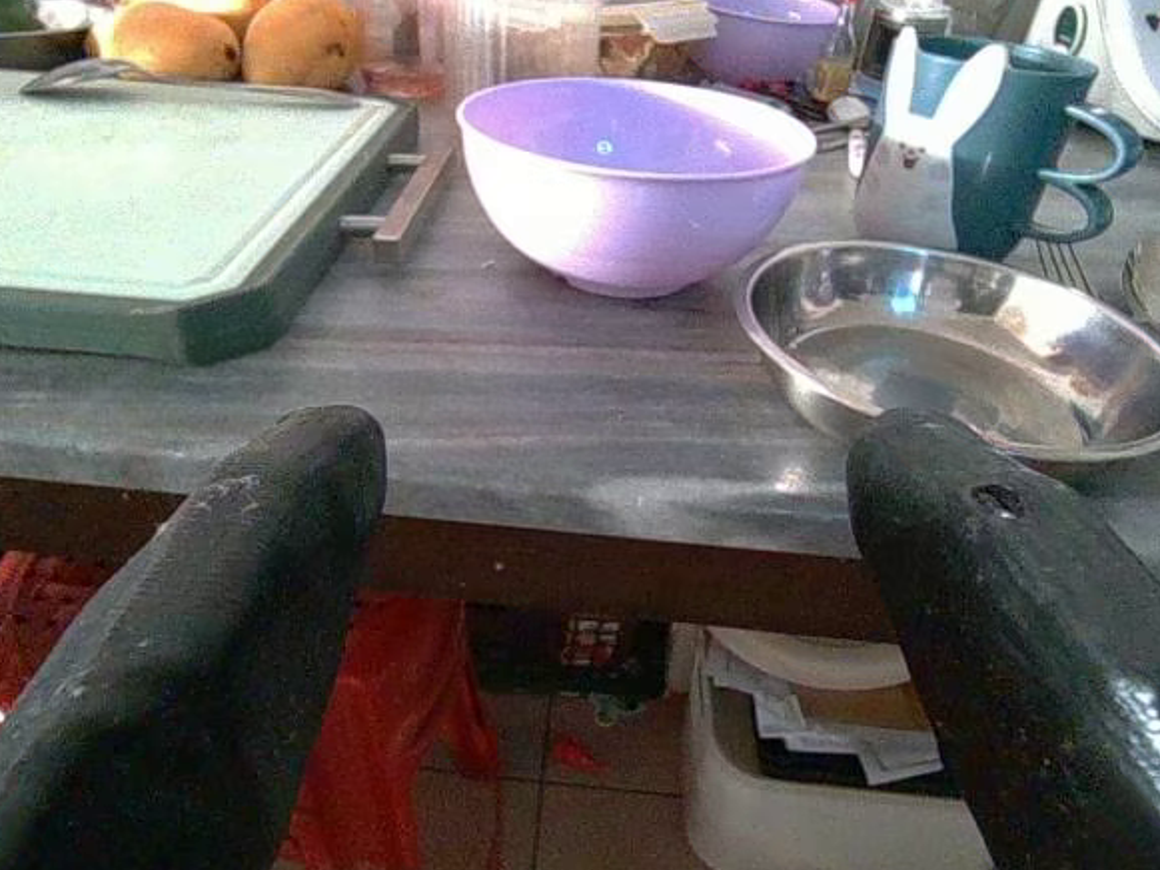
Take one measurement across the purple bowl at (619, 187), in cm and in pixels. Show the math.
Actual size ≈ 12.1 cm
Opposite edges: (467, 172), (789, 204)
Apparent size = √((789 − 467)² + (204 − 172)²) = 324 px
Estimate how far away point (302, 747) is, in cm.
7.3
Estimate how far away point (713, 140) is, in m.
0.364
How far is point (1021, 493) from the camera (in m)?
0.073
